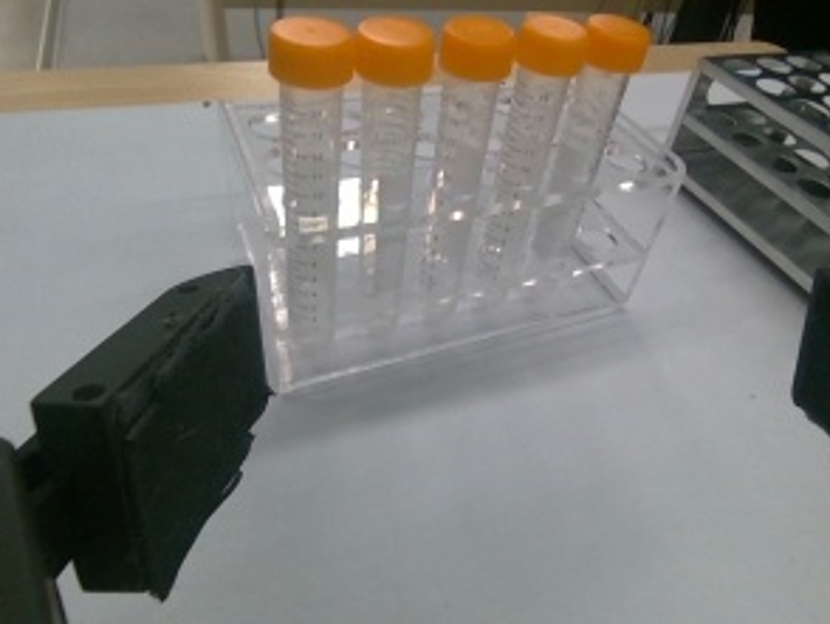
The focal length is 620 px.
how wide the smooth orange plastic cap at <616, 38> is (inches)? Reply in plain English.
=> I'd put it at 0.7 inches.
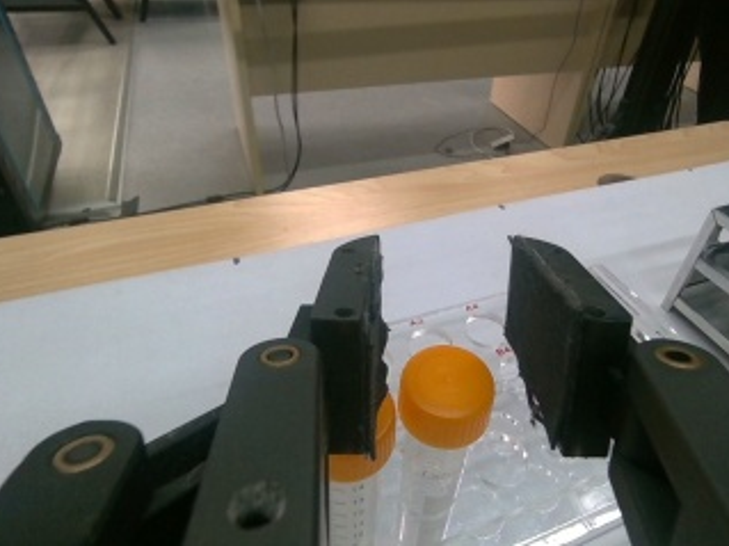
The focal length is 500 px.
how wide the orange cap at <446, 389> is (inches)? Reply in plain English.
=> I'd put it at 0.8 inches.
